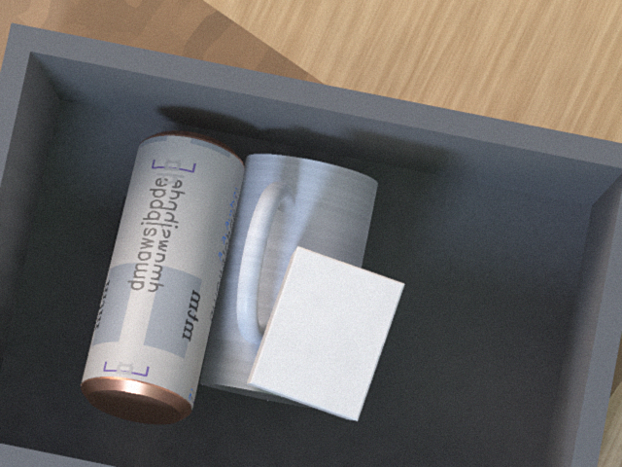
The depth of the box at column 326, row 334 is 94 cm.
The camera depth at the can at column 163, row 278 is 99 cm.
In camera coordinates, the surface at column 318, row 64 has a depth of 110 cm.
The estimated depth of the surface at column 170, row 433 from the camera is 107 cm.
Relative to the camera, the surface at column 601, row 45 sits at a depth of 110 cm.
The depth of the surface at column 443, row 273 is 108 cm.
